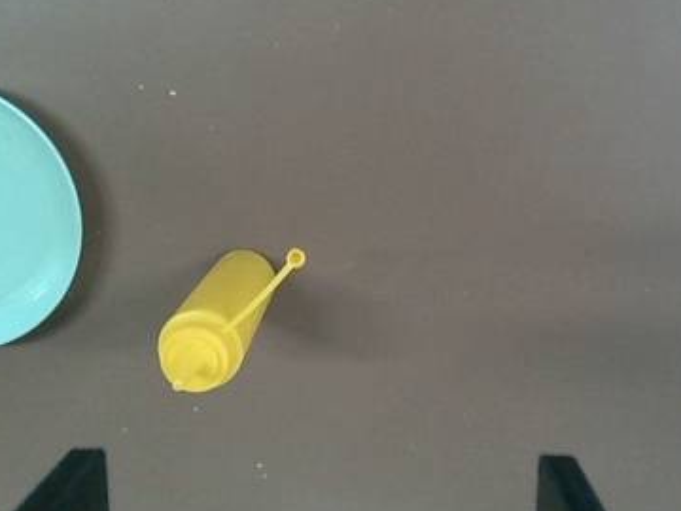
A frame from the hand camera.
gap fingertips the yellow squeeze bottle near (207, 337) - 24 cm
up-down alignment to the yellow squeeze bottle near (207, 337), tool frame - 4 cm down
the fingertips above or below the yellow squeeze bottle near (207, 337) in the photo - below
